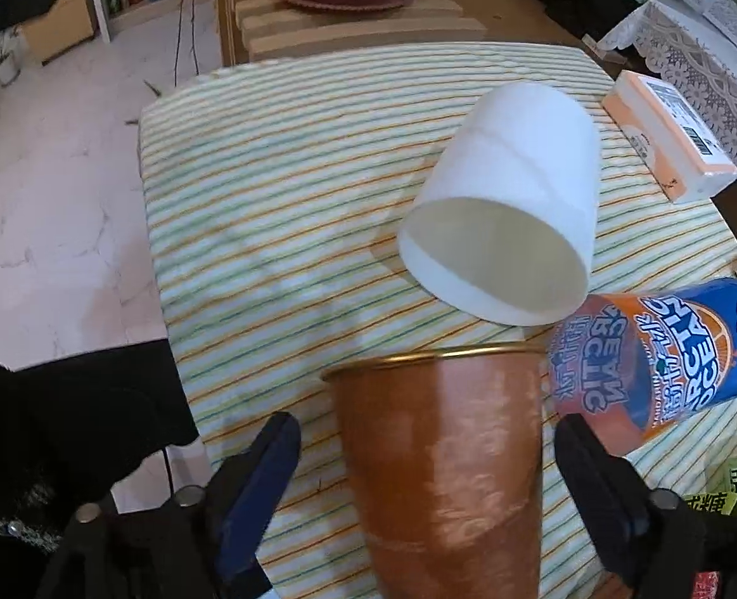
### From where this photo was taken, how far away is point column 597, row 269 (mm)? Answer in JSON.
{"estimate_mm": 189}

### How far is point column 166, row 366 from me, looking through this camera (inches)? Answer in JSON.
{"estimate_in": 13.9}

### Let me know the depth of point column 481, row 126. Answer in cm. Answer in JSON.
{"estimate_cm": 13.8}

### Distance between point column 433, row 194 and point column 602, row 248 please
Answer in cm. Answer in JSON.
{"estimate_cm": 13.5}

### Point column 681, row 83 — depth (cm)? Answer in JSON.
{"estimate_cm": 60.1}

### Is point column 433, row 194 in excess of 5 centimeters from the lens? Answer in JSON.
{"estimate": true}

